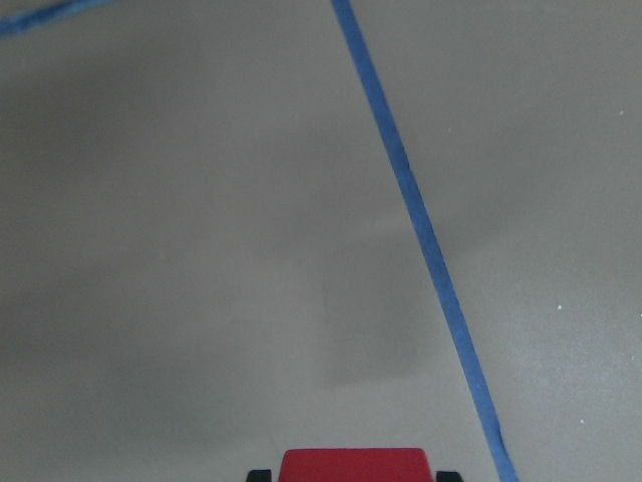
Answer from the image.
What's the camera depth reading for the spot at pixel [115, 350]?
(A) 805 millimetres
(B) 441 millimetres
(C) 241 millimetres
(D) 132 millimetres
C
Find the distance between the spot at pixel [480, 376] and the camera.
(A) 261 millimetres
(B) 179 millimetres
A
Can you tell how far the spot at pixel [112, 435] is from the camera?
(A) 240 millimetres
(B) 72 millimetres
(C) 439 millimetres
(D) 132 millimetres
A
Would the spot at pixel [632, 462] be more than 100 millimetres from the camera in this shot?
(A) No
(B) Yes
B
